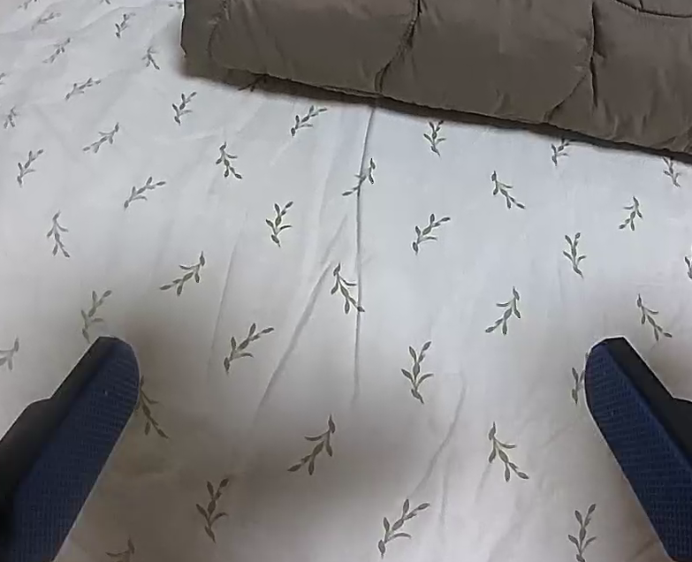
1. In this photo, does the surface at <372, 77> lie less than 0.2 m from the point the shot was taken from? (yes/no)
no
2. In this photo, does the surface at <124, 301> lie less than 0.4 m from the point the shot was taken from? (yes/no)
yes
3. In this photo, does the surface at <296, 220> lie less than 0.1 m from the point the shot was taken from? (yes/no)
no
4. In this photo, does the surface at <612, 161> lie less than 0.1 m from the point the shot was taken from? (yes/no)
no
